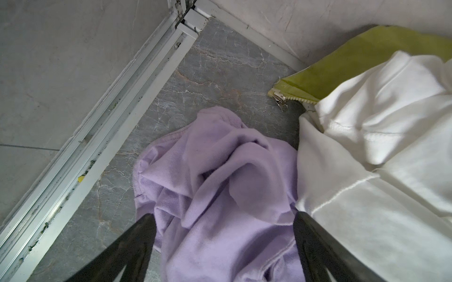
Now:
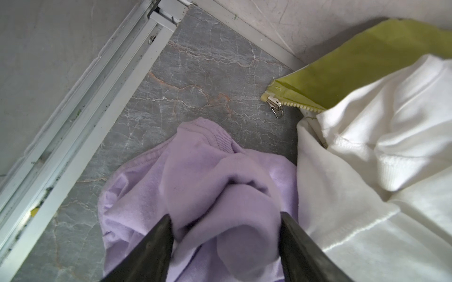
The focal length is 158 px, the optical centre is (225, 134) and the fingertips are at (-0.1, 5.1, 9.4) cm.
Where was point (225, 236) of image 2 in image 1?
[235, 177]
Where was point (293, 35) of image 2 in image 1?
[297, 41]
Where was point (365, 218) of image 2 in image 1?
[349, 181]
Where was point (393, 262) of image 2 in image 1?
[369, 211]
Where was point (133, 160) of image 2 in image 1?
[161, 138]
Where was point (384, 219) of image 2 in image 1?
[364, 180]
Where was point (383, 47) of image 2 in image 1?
[372, 49]
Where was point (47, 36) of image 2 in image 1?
[101, 41]
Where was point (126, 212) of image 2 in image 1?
[158, 171]
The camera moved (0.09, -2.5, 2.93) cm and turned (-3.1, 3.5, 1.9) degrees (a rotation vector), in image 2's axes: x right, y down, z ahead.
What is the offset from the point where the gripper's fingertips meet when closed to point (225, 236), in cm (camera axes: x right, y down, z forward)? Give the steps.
Match in image 1: (235, 177)
Lens distortion: small
With the camera's turn undone = (235, 177) rotated by (3.1, -3.5, -1.9) degrees = (227, 168)
Shift in y = 168 - 236 = -68 px
Pixels from centre = 168 - 134 = 34 px
Depth = (focal length × move down - pixels from centre × move ahead) / shift = (158 × (-2.5) - 34 × 2.93) / (-68) = (-395 - 99.62) / (-68) = -494.62 / (-68) = 7.3 cm
Right of the camera ≈ 0.0 cm
Down from the camera ≈ 4.4 cm
Offset = (right, down, depth) - fingertips = (0.0, 4.4, 7.3) - (-0.1, 5.1, 9.4) = (0.1, -0.7, -2.1) cm
Is that point where the fingertips would close? maybe
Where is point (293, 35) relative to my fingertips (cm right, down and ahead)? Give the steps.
Match in image 1: (297, 41)
Lens distortion: small
With the camera's turn undone = (297, 41) rotated by (3.1, -3.5, -1.9) degrees = (285, 29)
Shift in x = 285 - 293 = -8 px, too small to triangulate
Depth ≈ 19.8 cm
Right of the camera ≈ 8.5 cm
Down from the camera ≈ -11.6 cm
Offset = (right, down, depth) - fingertips = (8.5, -11.6, 19.8) - (-0.1, 5.1, 9.4) = (8.6, -16.7, 10.4) cm
Is that point where the fingertips would close? no
